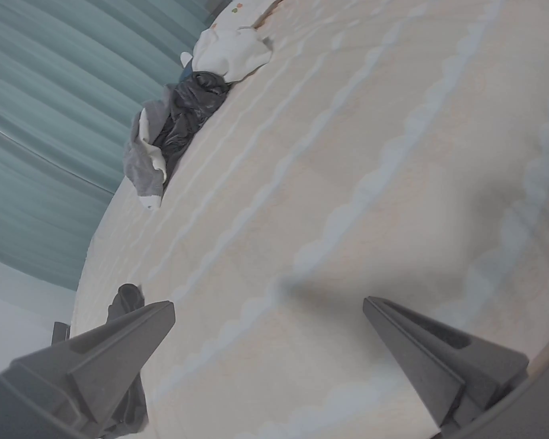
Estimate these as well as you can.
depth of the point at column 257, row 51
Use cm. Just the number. 29.5
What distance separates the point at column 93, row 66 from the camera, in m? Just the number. 0.856
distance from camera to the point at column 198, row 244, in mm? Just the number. 218
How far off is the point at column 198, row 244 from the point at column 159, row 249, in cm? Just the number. 11.7
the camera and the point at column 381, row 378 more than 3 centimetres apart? yes
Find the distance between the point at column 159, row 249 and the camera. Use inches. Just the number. 11.3
